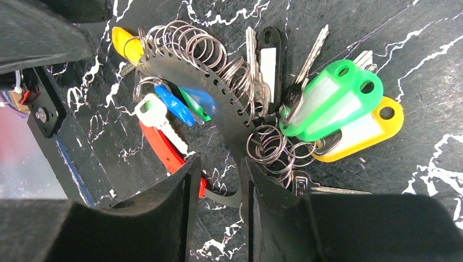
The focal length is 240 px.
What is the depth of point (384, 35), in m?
0.108
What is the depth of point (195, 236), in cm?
21.2
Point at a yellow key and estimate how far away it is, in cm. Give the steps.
Pixel: (373, 128)
Endpoints: (326, 162), (401, 106)
Span in the image = sqrt((401 - 326)^2 + (162 - 106)^2) = 94 px
Physical span ≈ 4.4 cm
Depth = focal length * physical span / span in the image = 240 * 4.4 / 94 = 11.2 cm
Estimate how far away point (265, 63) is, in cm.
13.5
